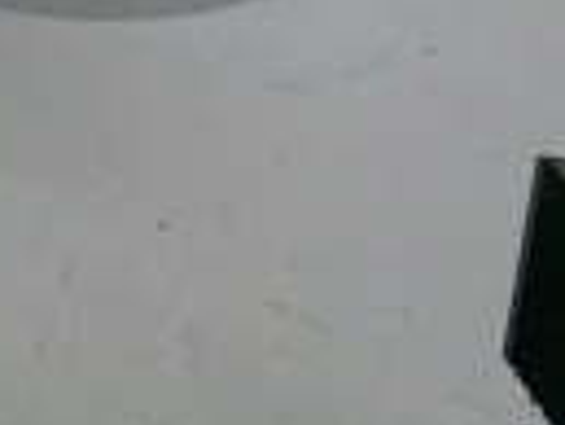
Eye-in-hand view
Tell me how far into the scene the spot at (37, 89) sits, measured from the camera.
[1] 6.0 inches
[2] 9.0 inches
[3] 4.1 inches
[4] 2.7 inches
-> [2]
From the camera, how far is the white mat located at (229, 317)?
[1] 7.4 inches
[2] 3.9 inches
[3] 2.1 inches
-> [1]
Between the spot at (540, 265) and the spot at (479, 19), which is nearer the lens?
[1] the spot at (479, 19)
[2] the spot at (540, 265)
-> [2]
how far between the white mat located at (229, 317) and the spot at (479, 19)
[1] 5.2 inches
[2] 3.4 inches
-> [1]
